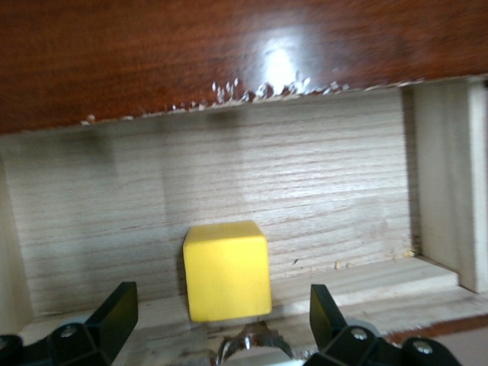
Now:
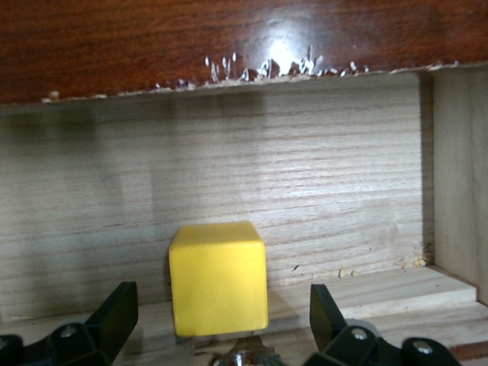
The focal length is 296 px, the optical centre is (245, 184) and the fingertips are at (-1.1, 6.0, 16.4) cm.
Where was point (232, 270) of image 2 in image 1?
[239, 264]
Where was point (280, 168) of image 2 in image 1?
[279, 171]
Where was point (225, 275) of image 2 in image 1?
[232, 268]
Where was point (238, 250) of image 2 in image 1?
[243, 246]
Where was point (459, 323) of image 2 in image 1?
[441, 304]
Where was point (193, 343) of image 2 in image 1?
[206, 329]
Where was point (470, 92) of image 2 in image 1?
[444, 99]
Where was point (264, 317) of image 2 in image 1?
[268, 304]
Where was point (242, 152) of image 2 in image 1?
[243, 158]
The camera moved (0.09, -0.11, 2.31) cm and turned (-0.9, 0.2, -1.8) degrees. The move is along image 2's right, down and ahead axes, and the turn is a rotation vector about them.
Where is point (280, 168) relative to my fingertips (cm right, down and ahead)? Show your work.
In image 1: (279, 171)
Lens distortion: small
Without the rotation = (279, 171) rotated by (0.9, -0.2, 1.8) degrees = (278, 167)
Shift in x = 278 - 280 = -2 px, too small to triangulate
Estimated depth ~ 20.2 cm
Right of the camera = (x - centre x) * depth / focal length = (280 - 245) * 20.2 / 296 = 2.4 cm
Down from the camera = (y - centre y) * depth / focal length = (168 - 184) * 20.2 / 296 = -1.1 cm
From the fingertips = (right, down, depth) - fingertips = (2.4, -1.1, 20.2) - (-1.1, 6.0, 16.4) = (3.5, -7.1, 3.8) cm
If I closed now, would that point be between the fingertips? no
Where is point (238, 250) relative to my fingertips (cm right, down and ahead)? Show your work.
In image 1: (243, 246)
Lens distortion: small
Without the rotation = (243, 246) rotated by (0.9, -0.2, 1.8) degrees = (240, 241)
Shift in y = 241 - 250 = -9 px, too small to triangulate
Estimated depth ~ 15.4 cm
Right of the camera = (x - centre x) * depth / focal length = (238 - 245) * 15.4 / 296 = -0.4 cm
Down from the camera = (y - centre y) * depth / focal length = (250 - 184) * 15.4 / 296 = 3.4 cm
From the fingertips = (right, down, depth) - fingertips = (-0.4, 3.4, 15.4) - (-1.1, 6.0, 16.4) = (0.7, -2.6, -1.0) cm
If I closed now, would that point be between the fingertips? no
